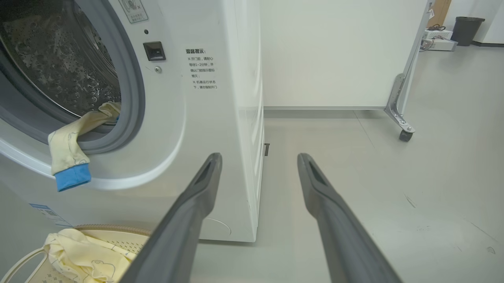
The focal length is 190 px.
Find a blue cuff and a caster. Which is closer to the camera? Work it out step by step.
Blue cuff: pixel (74, 176), depth: about 30.8 cm
Caster: pixel (404, 136), depth: about 77.1 cm
Comparison: 30.8 < 77.1
Closer: blue cuff
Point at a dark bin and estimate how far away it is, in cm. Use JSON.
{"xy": [466, 33], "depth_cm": 259.4}
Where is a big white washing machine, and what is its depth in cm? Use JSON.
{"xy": [162, 55], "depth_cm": 21.7}
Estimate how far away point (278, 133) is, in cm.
91.2
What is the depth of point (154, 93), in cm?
24.8
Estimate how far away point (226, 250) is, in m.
0.477
